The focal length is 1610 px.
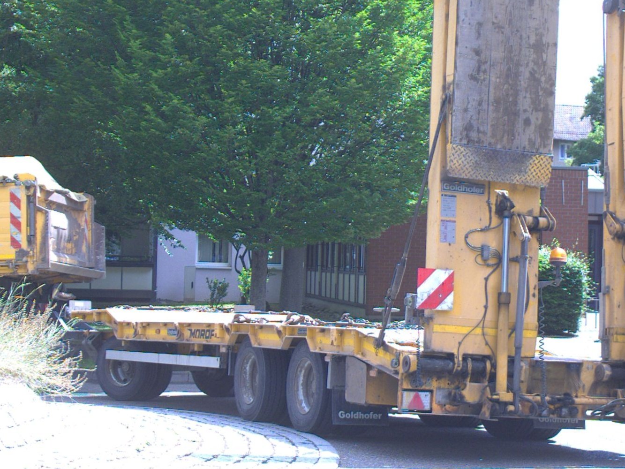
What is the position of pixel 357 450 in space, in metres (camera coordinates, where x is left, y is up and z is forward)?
(-0.35, -1.67, 12.56)

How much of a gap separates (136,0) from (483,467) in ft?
47.7

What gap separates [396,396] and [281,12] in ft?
39.8

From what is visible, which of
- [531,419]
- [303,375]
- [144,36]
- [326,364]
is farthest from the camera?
[144,36]

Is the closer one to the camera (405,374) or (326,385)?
(405,374)

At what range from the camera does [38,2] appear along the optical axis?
24969 millimetres

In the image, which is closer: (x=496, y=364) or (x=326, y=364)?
(x=496, y=364)

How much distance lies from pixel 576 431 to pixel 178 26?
12.7 metres

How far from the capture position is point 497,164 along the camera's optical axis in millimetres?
11146

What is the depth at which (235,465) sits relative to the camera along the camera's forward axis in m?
10.8

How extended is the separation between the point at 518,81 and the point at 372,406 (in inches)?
102

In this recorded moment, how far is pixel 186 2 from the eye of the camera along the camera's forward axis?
76.8 ft

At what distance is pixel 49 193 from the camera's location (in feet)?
65.4

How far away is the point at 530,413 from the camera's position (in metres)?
11.2

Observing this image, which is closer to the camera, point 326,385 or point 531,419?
point 531,419

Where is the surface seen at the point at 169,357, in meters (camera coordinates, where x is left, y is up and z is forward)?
(1.51, -1.28, 16.87)

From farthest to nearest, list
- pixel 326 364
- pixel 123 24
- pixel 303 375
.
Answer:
1. pixel 123 24
2. pixel 303 375
3. pixel 326 364

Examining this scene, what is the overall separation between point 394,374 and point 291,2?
483 inches

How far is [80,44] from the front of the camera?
81.8ft

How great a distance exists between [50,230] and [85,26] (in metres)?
6.02

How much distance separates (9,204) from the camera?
20.2 meters

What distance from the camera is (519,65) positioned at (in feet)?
36.8

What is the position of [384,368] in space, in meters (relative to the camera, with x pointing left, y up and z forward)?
(-0.53, -0.98, 11.76)
